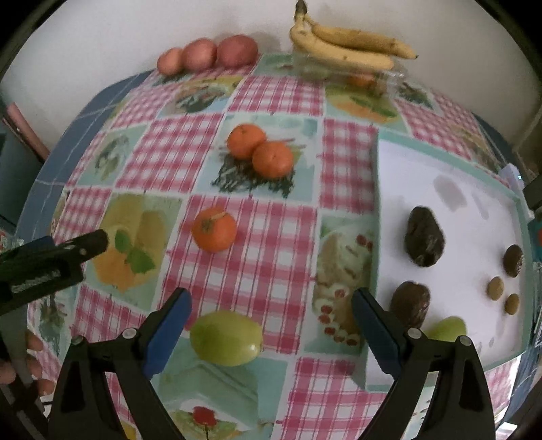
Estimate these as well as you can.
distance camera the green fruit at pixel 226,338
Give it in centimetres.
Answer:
11.4 cm.
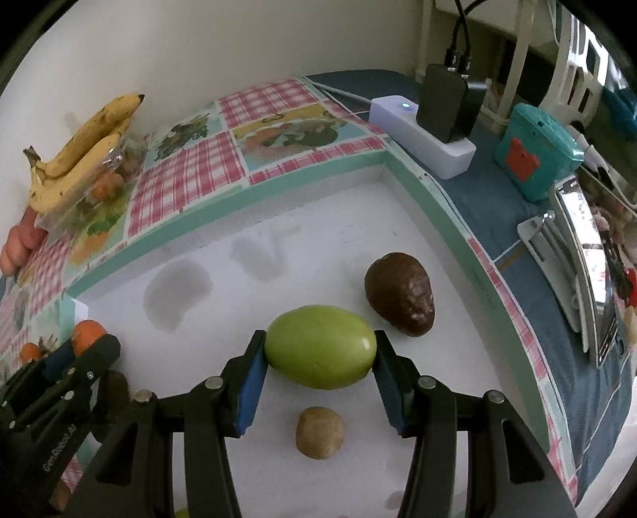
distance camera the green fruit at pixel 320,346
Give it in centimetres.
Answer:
9.3 cm.
